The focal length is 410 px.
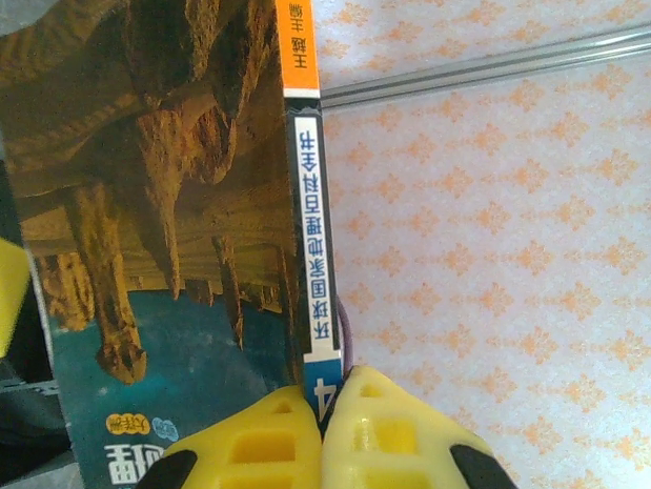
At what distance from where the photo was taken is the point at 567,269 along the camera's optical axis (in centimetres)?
67.1

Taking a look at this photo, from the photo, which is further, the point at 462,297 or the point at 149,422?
the point at 462,297

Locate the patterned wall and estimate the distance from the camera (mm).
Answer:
(513, 255), 704 mm

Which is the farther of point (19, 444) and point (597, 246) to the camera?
point (597, 246)

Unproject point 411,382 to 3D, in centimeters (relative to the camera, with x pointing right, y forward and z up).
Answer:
(15.6, 75.0, -25.0)

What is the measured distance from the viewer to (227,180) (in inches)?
4.85

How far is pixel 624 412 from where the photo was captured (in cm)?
62.4

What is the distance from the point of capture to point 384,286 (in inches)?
30.92

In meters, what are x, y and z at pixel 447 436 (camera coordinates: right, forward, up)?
(0.019, 0.065, -0.030)

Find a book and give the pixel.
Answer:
(145, 202)

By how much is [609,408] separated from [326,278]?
0.739 metres

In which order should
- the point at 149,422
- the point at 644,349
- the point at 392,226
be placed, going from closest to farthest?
the point at 149,422, the point at 644,349, the point at 392,226

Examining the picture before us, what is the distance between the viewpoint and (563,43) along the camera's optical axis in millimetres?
674

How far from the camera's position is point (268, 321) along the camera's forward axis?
0.383 ft

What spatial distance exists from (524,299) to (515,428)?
0.213 meters

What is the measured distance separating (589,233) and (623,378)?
22.4 cm

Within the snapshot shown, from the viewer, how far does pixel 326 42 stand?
2.274 ft

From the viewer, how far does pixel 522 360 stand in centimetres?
68.4
